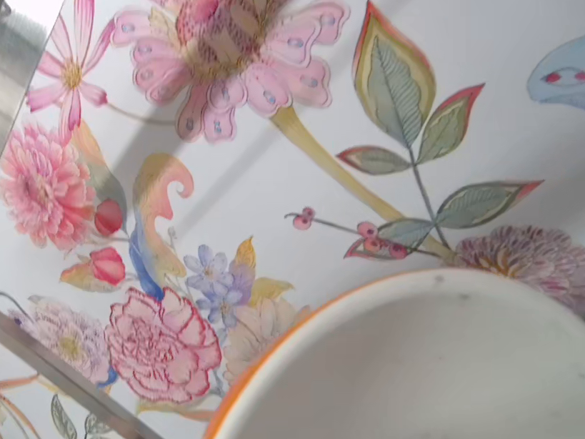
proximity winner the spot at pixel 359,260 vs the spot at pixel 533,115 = spot at pixel 533,115
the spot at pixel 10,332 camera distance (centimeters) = 31.1
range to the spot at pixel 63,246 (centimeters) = 43.3
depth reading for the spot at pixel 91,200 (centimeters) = 40.2
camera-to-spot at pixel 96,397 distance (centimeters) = 32.9
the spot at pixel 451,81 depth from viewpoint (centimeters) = 32.0
